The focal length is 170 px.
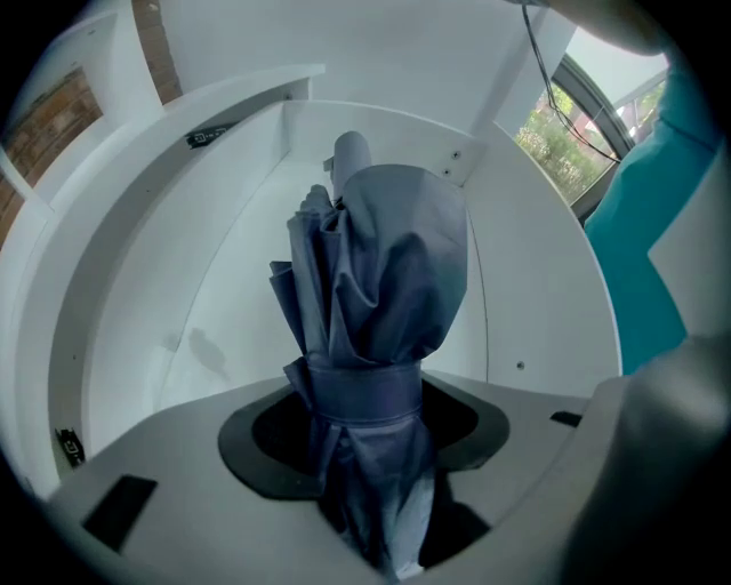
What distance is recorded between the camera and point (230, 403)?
2.30 inches

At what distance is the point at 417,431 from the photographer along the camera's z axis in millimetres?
72

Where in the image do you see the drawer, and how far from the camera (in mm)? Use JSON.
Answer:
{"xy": [227, 298], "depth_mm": 143}

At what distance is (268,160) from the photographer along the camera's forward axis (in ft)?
0.590

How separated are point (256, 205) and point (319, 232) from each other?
17.0 centimetres

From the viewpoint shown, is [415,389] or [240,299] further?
[240,299]

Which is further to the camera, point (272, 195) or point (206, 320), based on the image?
point (272, 195)

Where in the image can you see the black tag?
(208, 137)

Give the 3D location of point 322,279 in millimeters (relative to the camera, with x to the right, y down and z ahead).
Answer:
(-18, -5, 70)

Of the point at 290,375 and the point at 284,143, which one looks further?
the point at 284,143

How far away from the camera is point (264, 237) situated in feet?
0.536

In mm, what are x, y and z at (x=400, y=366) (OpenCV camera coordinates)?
(15, 33, 72)

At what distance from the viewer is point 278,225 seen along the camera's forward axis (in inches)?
6.68

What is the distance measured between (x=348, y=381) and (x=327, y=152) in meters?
0.279

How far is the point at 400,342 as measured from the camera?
0.068m

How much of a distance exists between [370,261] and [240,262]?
15.5 centimetres

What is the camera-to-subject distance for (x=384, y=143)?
0.626 feet

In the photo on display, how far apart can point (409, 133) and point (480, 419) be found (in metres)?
0.287

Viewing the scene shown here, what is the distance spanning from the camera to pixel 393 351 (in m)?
0.068
